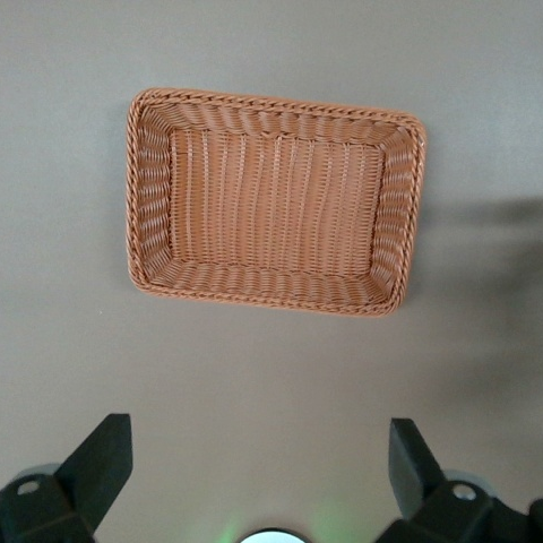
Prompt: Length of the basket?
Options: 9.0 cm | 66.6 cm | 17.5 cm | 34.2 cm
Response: 34.2 cm

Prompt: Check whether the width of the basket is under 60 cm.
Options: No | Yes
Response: Yes

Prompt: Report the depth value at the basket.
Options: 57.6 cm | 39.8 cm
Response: 57.6 cm

